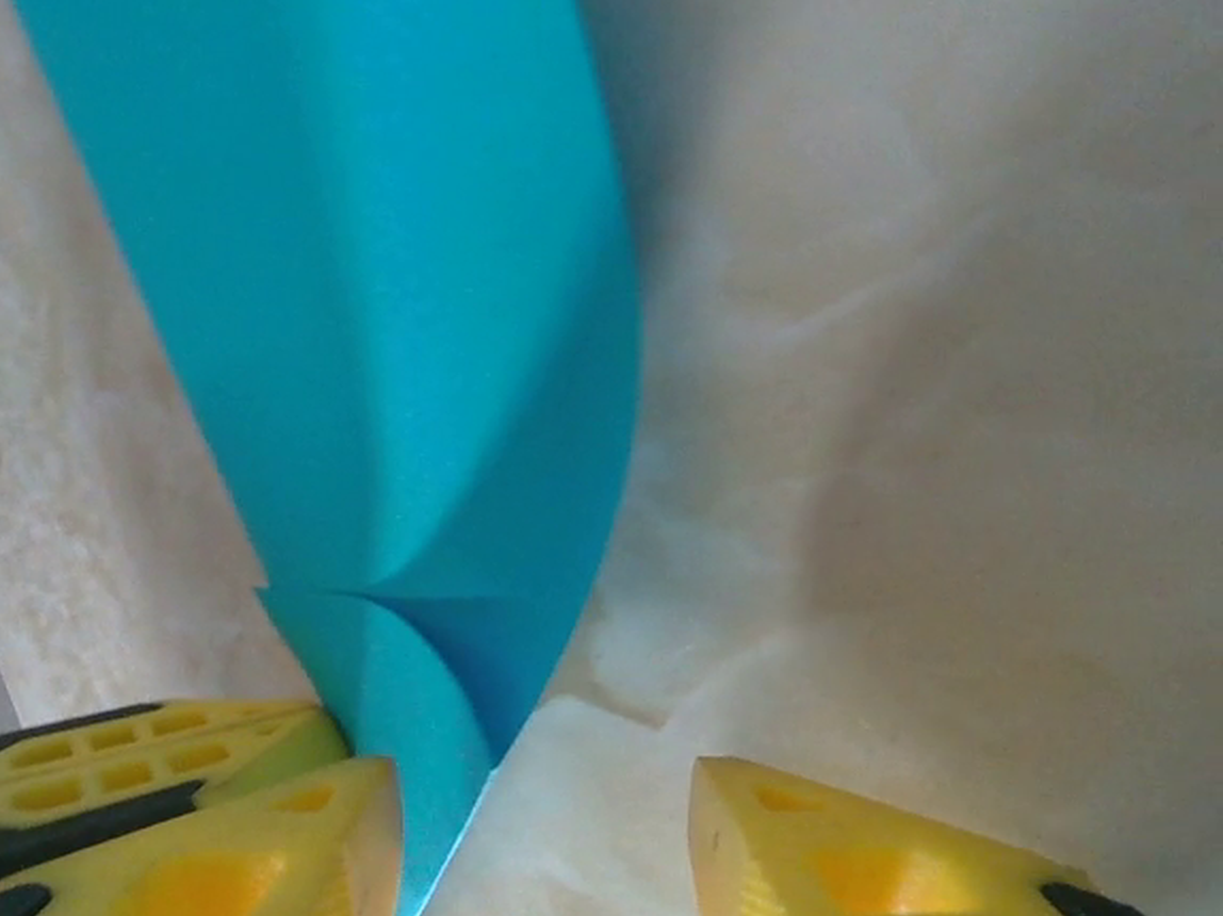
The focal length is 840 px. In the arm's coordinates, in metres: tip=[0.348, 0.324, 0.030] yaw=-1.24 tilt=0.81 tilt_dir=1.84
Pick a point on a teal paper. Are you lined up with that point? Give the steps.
Teal paper: pixel (350, 158)
Going straight down, the gripper lands at: (652, 723)
Offset right in the image ~ -0.044 m
Offset up in the image ~ 0.065 m
Image right, in the arm's axes = (cos(yaw), sin(yaw)) = (cos(-1.24), sin(-1.24)) = (0.325, -0.946)
Image up, in the arm's axes = (-sin(yaw), cos(yaw)) = (0.946, 0.325)
Move = offset right * image right + offset up * image up = -0.044 * (0.325, -0.946) + 0.065 * (0.946, 0.325) = (0.047, 0.063) m
New position = tip + move = (0.348, 0.324) + (0.047, 0.063) = (0.395, 0.387) m
Distance to move = sqrt(0.047**2 + 0.063**2) = 0.079 m
Lined up (within 0.02 m)? 0.079 >= 0.02, so no
